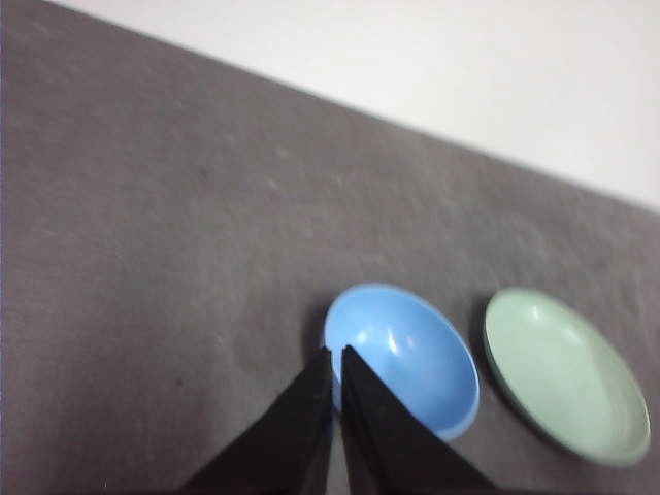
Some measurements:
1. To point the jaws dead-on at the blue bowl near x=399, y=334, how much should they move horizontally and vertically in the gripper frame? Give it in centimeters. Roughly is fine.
Right 5 cm, down 15 cm
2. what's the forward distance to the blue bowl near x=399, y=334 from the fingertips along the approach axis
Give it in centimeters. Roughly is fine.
26 cm
